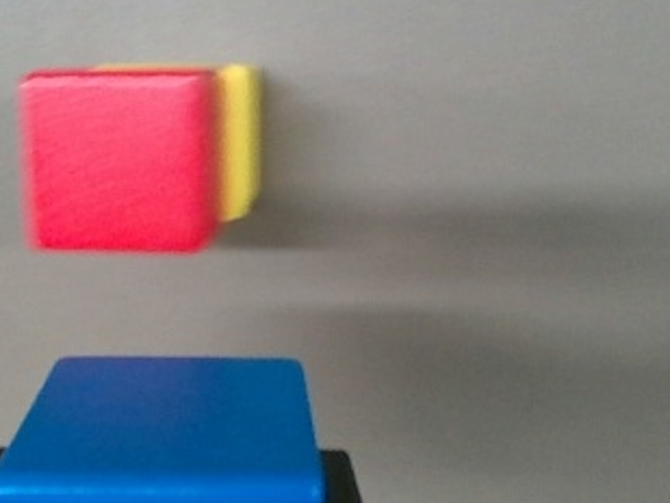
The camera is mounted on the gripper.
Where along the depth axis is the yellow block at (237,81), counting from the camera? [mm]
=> 265 millimeters
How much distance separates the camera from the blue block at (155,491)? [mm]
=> 126 millimeters
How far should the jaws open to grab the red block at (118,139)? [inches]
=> 2.0 inches
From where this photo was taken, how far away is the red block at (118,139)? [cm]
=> 21.9 centimeters
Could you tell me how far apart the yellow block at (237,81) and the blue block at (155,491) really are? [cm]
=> 16.1 centimeters
